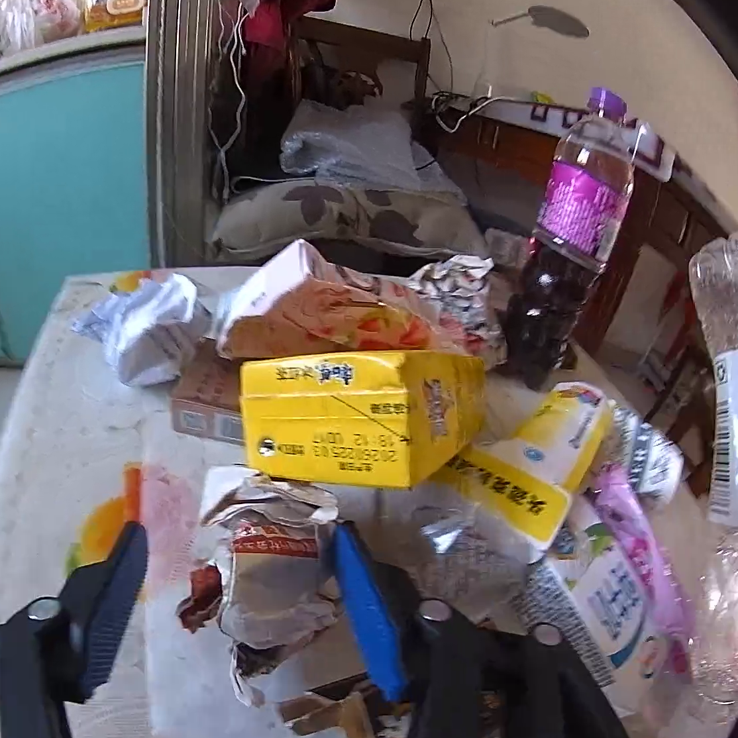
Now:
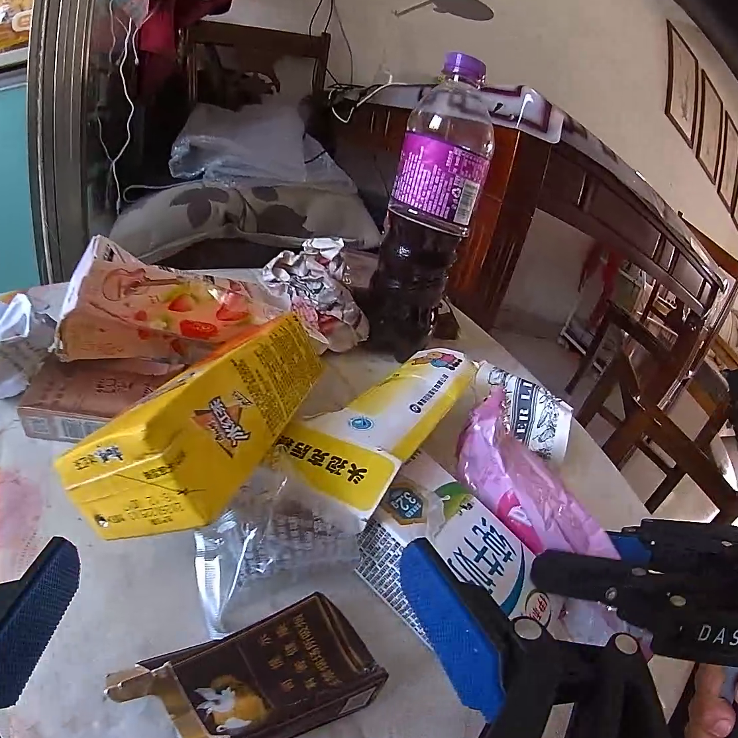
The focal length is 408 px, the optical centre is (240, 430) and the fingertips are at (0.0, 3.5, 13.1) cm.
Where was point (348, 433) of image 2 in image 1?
[526, 464]
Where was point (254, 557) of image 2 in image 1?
[445, 574]
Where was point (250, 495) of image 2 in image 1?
[440, 514]
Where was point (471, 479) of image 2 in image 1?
[609, 520]
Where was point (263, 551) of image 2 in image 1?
[452, 570]
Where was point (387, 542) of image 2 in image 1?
[543, 576]
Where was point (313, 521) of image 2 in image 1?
[495, 547]
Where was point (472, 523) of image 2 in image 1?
[611, 565]
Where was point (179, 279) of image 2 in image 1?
[379, 303]
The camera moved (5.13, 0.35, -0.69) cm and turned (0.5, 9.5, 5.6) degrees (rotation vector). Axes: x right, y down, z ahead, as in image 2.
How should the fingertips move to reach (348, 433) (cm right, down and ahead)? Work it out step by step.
Match in image 1: (526, 464)
Lens distortion: too large to triangulate
Estimated depth ≈ 16.5 cm
Right of the camera = (x - centre x) * depth / focal length = (348 - 240) * 16.5 / 408 = 4.4 cm
Down from the camera = (y - centre y) * depth / focal length = (433 - 430) * 16.5 / 408 = 0.1 cm
From the fingertips = (right, down, depth) - fingertips = (4.4, 0.1, 16.5) - (0.0, 3.5, 13.1) = (4.4, -3.4, 3.4) cm
Between the fingers? no
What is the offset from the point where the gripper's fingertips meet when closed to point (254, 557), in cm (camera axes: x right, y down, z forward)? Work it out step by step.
Match in image 1: (445, 574)
Lens distortion: too large to triangulate
Estimated depth ≈ 14.4 cm
Right of the camera = (x - centre x) * depth / focal length = (254 - 240) * 14.4 / 408 = 0.5 cm
Down from the camera = (y - centre y) * depth / focal length = (557 - 430) * 14.4 / 408 = 4.5 cm
From the fingertips = (right, down, depth) - fingertips = (0.5, 4.5, 14.4) - (0.0, 3.5, 13.1) = (0.5, 1.0, 1.3) cm
Between the fingers? maybe
